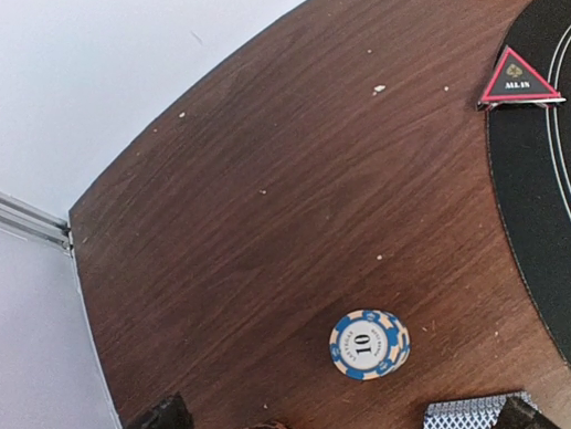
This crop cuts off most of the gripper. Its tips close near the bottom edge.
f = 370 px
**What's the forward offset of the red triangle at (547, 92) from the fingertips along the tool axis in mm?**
190

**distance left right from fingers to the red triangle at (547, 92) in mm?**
150 right

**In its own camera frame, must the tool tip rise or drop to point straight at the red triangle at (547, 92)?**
up

